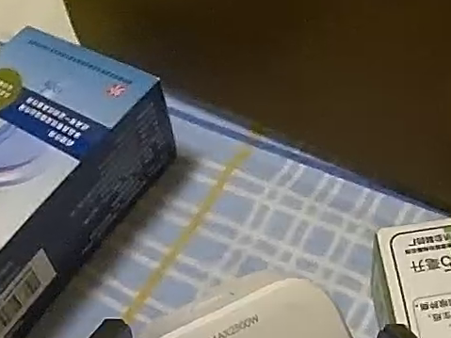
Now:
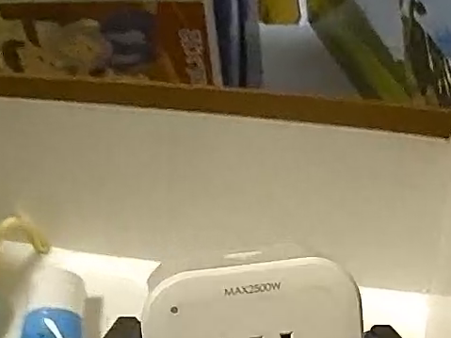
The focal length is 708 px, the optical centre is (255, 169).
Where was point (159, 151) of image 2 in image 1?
out of view
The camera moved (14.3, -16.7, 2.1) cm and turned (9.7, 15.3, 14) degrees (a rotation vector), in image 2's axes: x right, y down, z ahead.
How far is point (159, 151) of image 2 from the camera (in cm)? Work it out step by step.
In image 1: out of view, so can't triangulate
Depth by eye: about 29.6 cm
